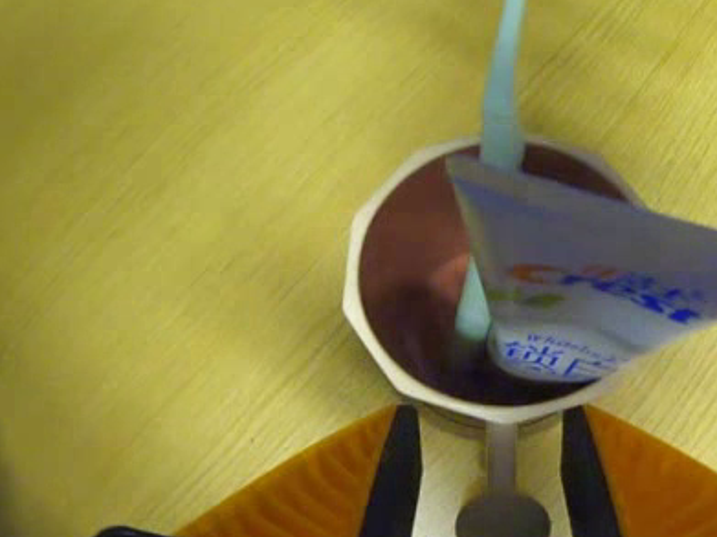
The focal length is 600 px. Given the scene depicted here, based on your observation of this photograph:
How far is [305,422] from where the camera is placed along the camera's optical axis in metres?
0.234

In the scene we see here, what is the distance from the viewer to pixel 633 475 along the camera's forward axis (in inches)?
4.39

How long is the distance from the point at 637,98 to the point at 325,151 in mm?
157

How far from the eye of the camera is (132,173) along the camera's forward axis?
0.964ft

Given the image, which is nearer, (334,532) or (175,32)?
(334,532)

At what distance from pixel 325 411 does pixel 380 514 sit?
0.421 ft

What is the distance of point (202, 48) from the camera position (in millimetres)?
318

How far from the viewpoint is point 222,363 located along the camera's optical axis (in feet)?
0.819

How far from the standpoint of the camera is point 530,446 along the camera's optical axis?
21.3cm

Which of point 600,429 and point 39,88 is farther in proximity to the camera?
point 39,88

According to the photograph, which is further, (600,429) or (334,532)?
(600,429)

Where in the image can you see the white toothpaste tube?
(622, 277)

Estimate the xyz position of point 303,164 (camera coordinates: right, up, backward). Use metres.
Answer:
(-0.027, 0.055, -0.277)

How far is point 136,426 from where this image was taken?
24.7cm

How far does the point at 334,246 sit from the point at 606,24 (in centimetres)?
19.8

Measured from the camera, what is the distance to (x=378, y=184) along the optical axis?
26.5cm

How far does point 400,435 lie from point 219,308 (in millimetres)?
139

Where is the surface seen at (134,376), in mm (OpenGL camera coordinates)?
(-103, -59, -255)
